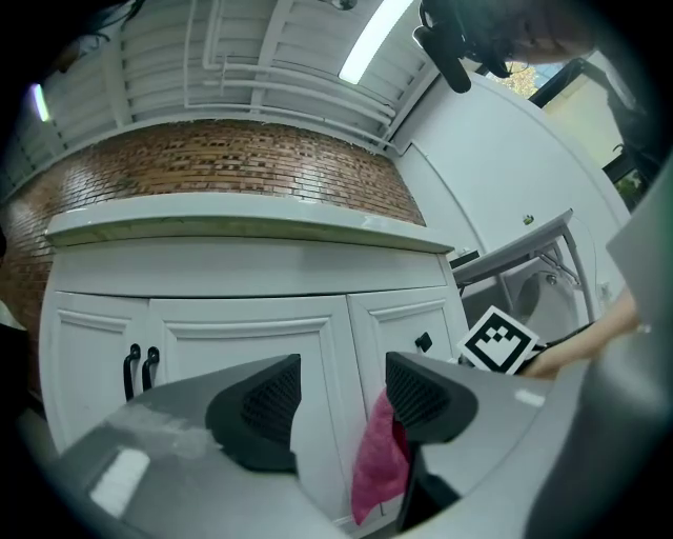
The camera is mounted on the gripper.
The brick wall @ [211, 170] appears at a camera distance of 29.0 inches.
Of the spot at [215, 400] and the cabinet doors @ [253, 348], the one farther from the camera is the cabinet doors @ [253, 348].
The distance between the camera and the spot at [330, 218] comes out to 9.5 inches.
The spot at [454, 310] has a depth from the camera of 13.3 inches.
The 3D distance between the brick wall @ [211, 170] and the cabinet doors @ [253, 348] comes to 45.6 inches.
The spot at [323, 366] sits 7.7 inches from the camera.
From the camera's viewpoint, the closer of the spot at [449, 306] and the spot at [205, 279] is the spot at [205, 279].
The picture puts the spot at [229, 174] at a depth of 30.5 inches.
